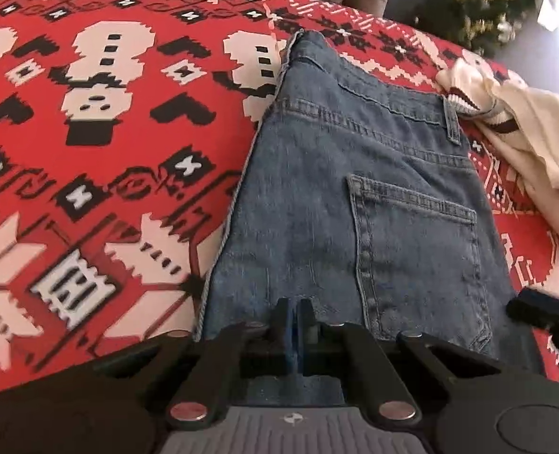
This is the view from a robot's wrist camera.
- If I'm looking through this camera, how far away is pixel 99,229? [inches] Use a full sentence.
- Looking through the camera, pixel 99,229 is about 7 inches away.
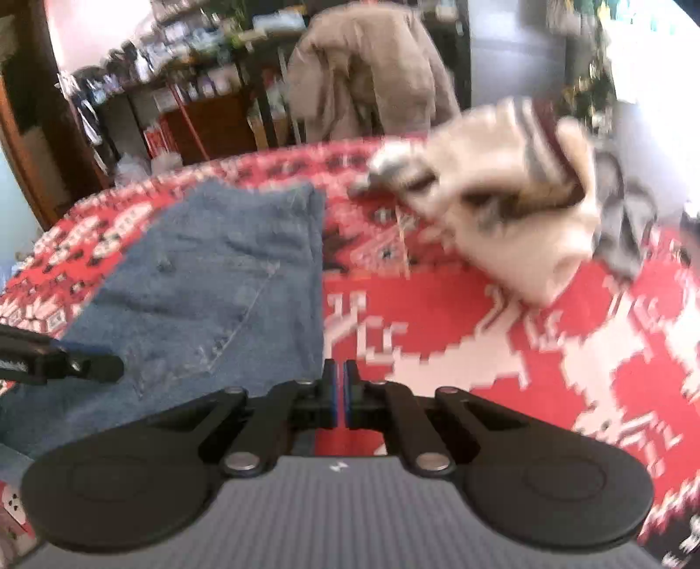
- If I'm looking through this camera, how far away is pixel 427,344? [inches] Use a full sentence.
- Looking through the camera, pixel 427,344 is about 8 inches away.
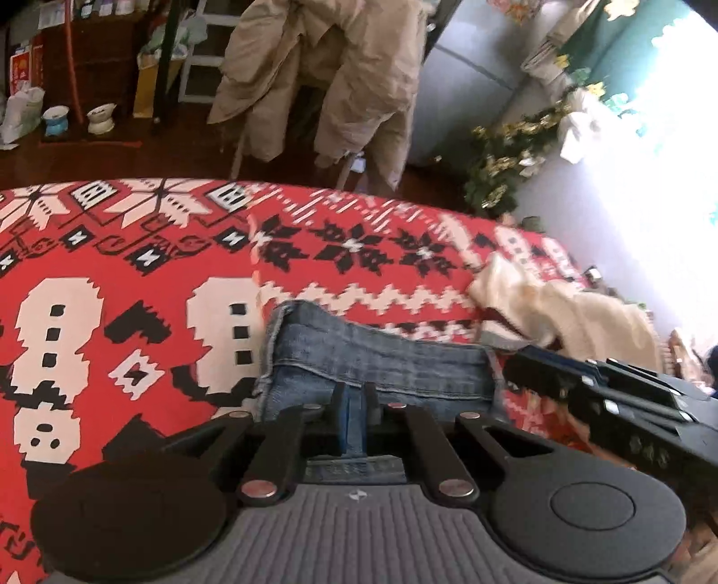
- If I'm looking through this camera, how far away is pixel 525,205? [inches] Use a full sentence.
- Looking through the camera, pixel 525,205 is about 51 inches away.
